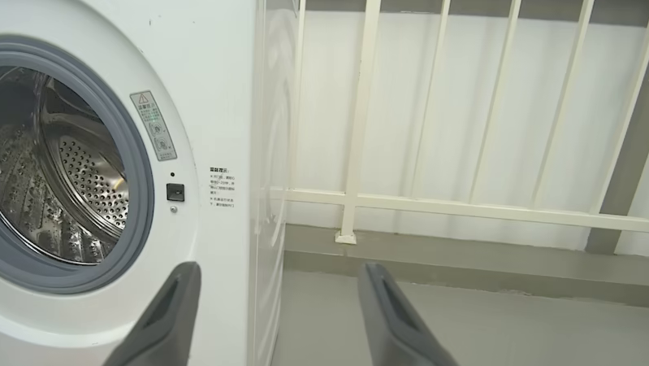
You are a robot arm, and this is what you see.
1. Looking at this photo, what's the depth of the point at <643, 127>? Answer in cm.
145 cm
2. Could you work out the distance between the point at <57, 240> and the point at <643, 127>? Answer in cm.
174 cm
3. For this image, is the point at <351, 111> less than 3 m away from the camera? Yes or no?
yes
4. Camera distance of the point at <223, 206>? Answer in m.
0.46 m
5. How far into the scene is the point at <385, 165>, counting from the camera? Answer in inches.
58 in
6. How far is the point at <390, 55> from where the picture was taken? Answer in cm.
139 cm
